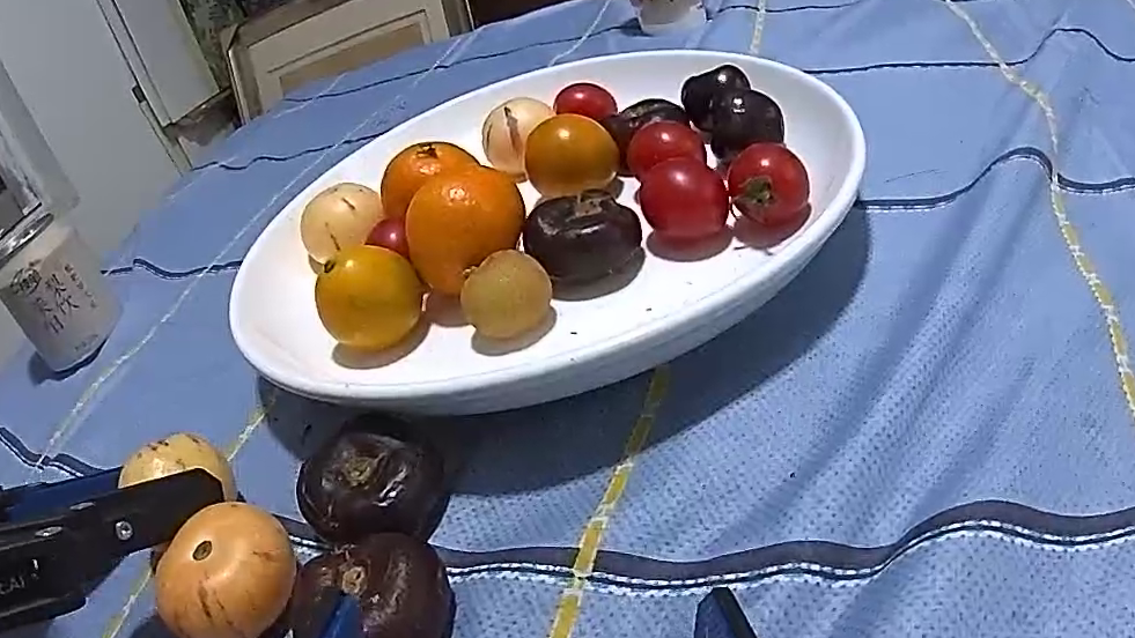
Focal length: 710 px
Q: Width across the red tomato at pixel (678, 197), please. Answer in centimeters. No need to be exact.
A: 3
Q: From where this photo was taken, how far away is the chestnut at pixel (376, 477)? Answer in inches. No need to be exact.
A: 7
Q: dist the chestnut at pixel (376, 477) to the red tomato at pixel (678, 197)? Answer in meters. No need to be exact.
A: 0.14
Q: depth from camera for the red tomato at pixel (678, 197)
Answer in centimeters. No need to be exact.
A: 23
